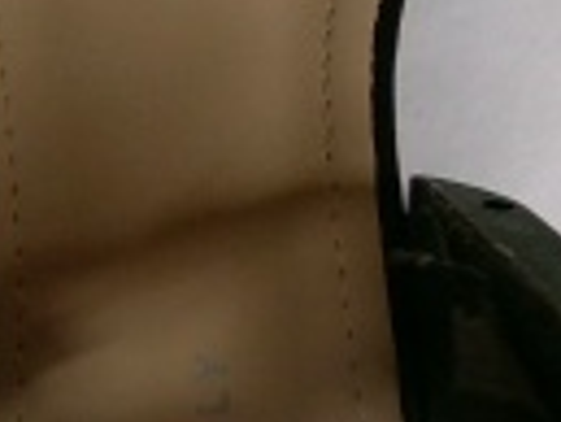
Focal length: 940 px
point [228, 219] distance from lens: 93 millimetres
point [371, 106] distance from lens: 99 millimetres
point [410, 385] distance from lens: 96 millimetres
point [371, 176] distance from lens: 98 millimetres
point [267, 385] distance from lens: 92 millimetres
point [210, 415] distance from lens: 90 millimetres
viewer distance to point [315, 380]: 94 millimetres
